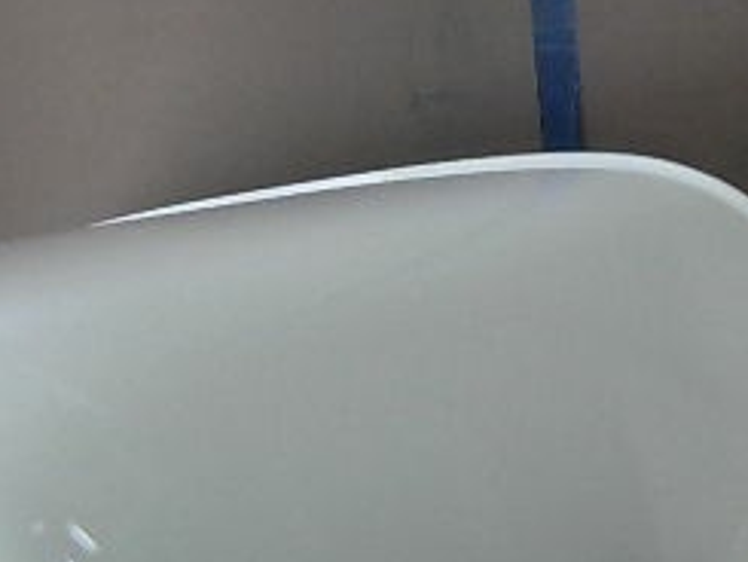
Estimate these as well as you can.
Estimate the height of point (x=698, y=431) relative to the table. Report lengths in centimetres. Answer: About 6.1 cm
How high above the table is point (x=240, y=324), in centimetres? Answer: About 12.3 cm
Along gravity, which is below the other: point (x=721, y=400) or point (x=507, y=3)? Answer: Point (x=507, y=3)
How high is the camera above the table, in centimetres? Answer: About 22.4 cm
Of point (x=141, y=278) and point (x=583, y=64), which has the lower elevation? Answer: Point (x=583, y=64)
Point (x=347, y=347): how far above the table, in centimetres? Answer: About 11.3 cm
